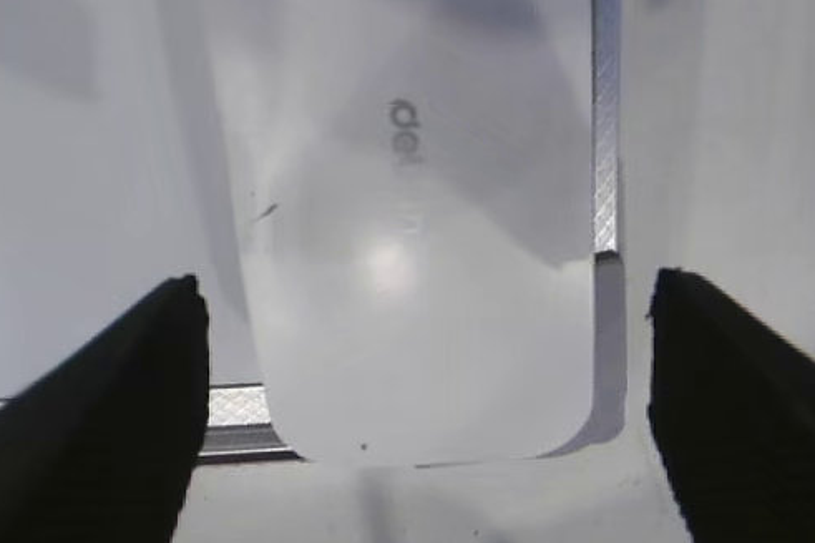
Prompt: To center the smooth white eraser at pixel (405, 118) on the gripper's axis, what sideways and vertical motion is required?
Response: 0.3 centimeters to the left, then 2.1 centimeters up.

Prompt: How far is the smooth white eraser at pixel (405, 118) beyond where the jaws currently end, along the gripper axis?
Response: 3.0 centimeters.

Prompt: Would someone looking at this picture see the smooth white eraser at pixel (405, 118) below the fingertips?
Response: No.

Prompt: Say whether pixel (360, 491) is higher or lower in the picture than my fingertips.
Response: Lower.

